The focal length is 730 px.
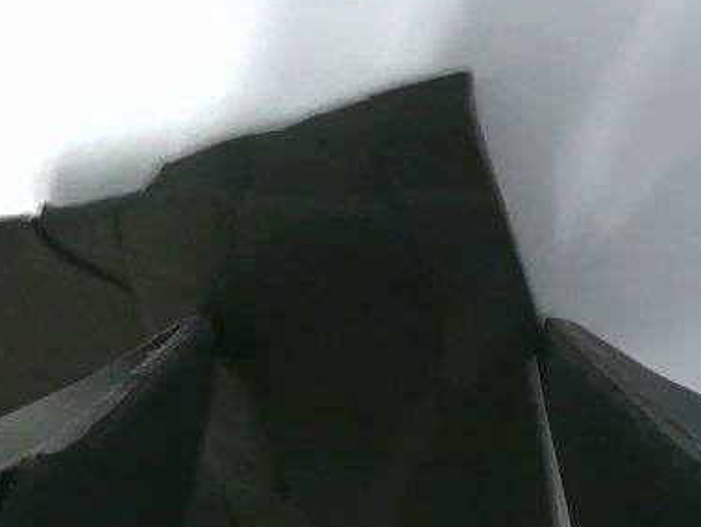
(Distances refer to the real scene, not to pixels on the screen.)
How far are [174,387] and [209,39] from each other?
0.313 feet

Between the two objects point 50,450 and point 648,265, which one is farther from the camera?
point 648,265

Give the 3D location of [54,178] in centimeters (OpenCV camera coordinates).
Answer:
(-8.2, -2.4, 20.5)

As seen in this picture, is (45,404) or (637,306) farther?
(637,306)

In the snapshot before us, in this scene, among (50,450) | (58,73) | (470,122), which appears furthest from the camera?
(58,73)

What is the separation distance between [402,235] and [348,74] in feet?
0.147

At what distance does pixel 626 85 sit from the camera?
0.513 feet

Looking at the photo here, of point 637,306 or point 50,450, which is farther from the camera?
point 637,306

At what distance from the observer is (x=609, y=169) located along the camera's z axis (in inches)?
6.35

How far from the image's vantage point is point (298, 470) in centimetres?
17.6

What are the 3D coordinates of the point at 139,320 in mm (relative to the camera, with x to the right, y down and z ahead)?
(-51, 14, 180)

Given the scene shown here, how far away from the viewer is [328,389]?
0.552 ft

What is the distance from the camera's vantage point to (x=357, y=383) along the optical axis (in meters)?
0.166

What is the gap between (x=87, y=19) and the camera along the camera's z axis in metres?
0.191

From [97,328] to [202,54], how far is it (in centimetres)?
7.4

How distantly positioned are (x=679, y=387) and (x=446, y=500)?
80mm

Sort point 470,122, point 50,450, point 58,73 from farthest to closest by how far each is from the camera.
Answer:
point 58,73 → point 470,122 → point 50,450

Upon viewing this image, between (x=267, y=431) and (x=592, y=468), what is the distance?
84 millimetres

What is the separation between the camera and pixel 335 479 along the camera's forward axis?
174 millimetres

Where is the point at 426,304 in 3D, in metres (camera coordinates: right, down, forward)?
(0.016, 0.009, 0.158)

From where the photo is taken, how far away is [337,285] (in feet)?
0.528

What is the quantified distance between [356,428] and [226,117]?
0.084 meters

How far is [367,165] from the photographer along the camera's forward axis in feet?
0.514
